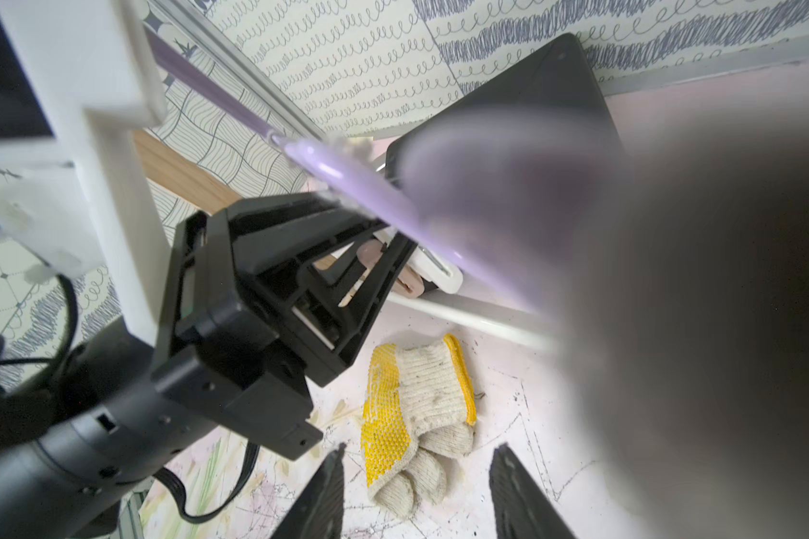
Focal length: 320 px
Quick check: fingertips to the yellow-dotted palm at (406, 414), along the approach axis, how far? Roughly 14.9 cm ahead of the tips.
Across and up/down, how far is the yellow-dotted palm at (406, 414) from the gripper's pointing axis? The gripper should go 0.9 cm left and 14.4 cm down.
